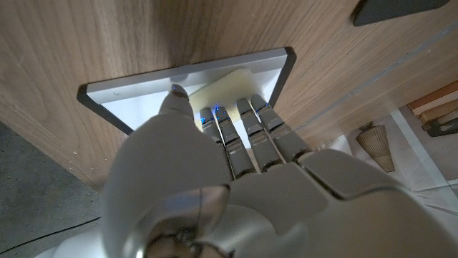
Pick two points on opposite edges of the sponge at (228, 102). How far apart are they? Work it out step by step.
Actual size ≈ 3.9 cm
Opposite edges: (217, 81), (237, 120)
Size in the image = √((237 − 217)² + (120 − 81)²) = 44 px
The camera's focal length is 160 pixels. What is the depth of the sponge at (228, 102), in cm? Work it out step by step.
Depth = focal length × actual size / size in the image = 160 × 3.9 / 44 = 14.2 cm
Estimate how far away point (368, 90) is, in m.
0.290
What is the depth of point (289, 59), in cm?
16.3
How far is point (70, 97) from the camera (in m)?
0.154
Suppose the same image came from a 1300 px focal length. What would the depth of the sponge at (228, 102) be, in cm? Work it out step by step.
Depth = focal length × actual size / size in the image = 1300 × 3.9 / 44 = 115.2 cm
